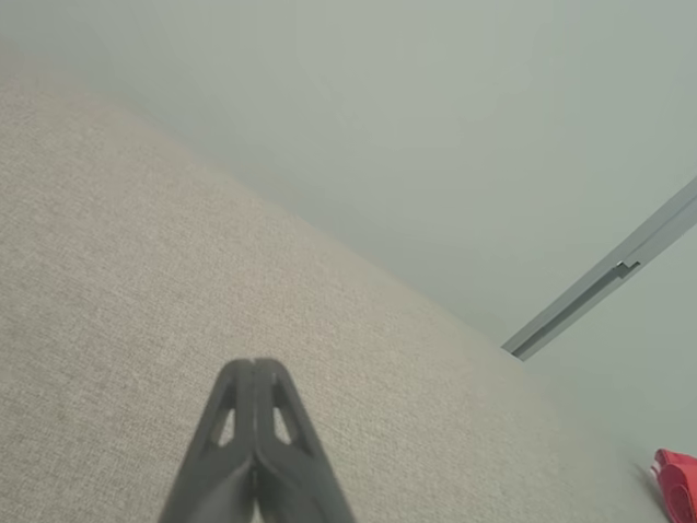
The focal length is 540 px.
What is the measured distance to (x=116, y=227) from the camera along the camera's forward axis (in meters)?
0.295

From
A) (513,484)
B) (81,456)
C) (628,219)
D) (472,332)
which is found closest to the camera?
(81,456)

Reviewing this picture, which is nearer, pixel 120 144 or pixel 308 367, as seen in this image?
pixel 308 367

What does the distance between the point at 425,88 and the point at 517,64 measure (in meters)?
0.121

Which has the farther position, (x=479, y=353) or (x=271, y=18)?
(x=271, y=18)

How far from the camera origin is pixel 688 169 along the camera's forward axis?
0.874 meters

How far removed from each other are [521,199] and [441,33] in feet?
0.892

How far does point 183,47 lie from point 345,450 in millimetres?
639

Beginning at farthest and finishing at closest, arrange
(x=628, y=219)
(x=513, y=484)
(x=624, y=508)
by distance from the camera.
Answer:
(x=628, y=219), (x=624, y=508), (x=513, y=484)

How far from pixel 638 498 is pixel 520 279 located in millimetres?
476

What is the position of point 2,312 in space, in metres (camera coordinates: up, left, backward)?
(-0.020, 0.142, -0.202)

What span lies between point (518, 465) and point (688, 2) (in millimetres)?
675

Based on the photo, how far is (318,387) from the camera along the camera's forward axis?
0.302 m

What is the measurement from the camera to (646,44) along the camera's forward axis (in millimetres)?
790

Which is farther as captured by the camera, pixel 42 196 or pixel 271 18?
pixel 271 18

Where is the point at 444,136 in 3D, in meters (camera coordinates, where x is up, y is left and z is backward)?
(0.175, -0.133, -0.823)

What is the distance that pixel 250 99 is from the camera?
0.773 meters

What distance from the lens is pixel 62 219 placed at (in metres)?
0.270

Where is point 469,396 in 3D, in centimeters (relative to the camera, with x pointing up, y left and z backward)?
(-10.6, -9.4, -42.6)

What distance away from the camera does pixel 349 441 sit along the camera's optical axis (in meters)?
0.284

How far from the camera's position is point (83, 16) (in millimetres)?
706

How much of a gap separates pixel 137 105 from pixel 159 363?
62.6 cm

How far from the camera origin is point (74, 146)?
34.0cm
